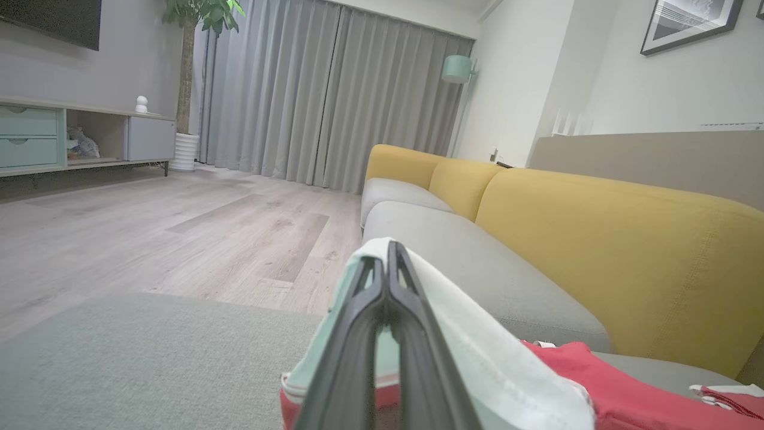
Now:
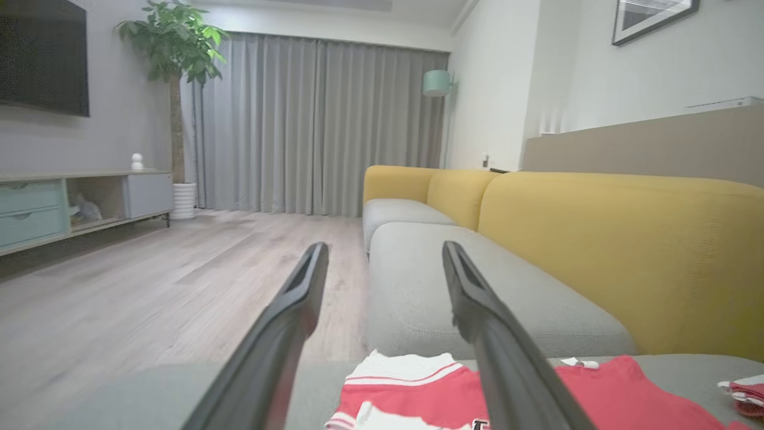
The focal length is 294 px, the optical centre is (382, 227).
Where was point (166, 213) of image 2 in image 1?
[166, 162]
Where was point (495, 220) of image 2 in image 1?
[493, 213]
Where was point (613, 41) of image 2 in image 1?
[642, 49]
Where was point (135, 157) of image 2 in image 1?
[140, 99]
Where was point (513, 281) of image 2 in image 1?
[503, 270]
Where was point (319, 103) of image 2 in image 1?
[334, 72]
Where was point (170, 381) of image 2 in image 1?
[148, 306]
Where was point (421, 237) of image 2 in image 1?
[417, 219]
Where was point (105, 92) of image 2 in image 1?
[116, 27]
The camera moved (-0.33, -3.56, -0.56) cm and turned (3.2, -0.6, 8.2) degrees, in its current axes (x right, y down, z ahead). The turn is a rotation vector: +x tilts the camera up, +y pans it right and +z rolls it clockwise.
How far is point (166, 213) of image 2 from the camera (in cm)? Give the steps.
Same point in image 1: (166, 162)
Lens distortion: small
With the camera's turn undone = (166, 162) rotated by (-3.2, 0.6, -8.2) degrees = (167, 210)
Disparity in y = 210 - 213 = -3 px, too small to triangulate
Estimated depth ≈ 252.8 cm
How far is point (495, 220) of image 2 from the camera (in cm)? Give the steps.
Same point in image 1: (493, 213)
Lens distortion: small
With the camera's turn undone = (493, 213) rotated by (-3.2, 0.6, -8.2) degrees = (494, 213)
Disparity in y = 213 - 220 = -7 px, too small to triangulate
Estimated depth ≈ 147.0 cm
